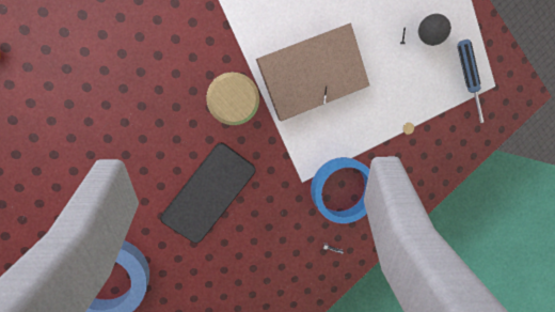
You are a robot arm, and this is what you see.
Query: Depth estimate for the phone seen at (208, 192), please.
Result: About 505 mm.
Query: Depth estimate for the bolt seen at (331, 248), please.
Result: About 557 mm.
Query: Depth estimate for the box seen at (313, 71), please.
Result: About 480 mm.
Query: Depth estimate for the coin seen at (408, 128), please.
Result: About 541 mm.
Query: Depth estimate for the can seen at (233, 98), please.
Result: About 360 mm.
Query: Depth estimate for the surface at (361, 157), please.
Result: About 541 mm.
